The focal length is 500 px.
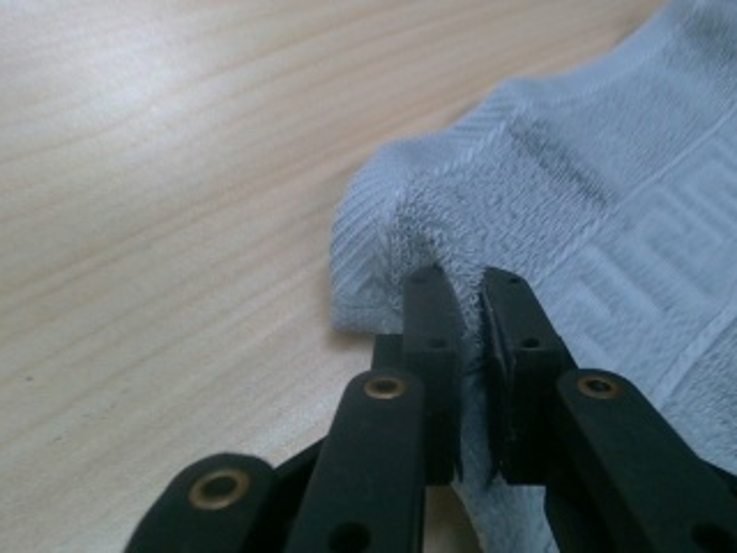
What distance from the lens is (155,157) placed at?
5.50 inches

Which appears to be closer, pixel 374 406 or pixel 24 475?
pixel 374 406

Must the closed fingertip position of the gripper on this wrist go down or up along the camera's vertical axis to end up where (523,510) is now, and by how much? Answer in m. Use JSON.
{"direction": "down", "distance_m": 0.033}

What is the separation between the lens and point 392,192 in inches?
4.46

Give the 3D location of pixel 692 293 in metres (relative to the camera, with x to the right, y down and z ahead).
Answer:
(0.089, 0.005, 0.130)

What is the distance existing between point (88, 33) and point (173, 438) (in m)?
0.133

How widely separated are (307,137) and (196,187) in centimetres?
3.6

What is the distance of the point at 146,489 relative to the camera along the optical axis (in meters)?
0.097

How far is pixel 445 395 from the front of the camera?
0.251 feet

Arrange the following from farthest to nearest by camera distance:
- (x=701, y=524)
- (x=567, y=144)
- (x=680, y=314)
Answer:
1. (x=567, y=144)
2. (x=680, y=314)
3. (x=701, y=524)

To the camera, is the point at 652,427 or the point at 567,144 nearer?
the point at 652,427

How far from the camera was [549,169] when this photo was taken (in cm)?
15.1

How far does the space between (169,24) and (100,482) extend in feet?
0.474

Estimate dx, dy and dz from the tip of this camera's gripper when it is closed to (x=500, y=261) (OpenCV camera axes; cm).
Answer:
(1.3, -1.1, 0.7)

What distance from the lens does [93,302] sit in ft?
0.378

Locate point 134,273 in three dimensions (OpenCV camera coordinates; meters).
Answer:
(-0.054, -0.001, 0.120)

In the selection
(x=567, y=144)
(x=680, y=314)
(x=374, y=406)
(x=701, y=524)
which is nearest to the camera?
(x=701, y=524)

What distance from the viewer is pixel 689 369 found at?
111mm

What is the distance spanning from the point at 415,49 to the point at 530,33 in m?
0.058

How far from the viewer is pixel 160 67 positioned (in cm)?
15.9

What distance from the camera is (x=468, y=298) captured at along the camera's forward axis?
0.100 metres

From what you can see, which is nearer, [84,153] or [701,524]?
[701,524]

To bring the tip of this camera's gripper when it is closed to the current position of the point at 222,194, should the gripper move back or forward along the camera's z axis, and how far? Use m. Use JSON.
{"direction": "forward", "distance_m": 0.024}

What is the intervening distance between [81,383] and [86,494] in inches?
0.86

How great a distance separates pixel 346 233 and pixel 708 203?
132mm

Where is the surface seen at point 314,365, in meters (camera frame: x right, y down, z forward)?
(-0.012, 0.020, 0.114)

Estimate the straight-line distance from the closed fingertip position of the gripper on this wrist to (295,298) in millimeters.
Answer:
38
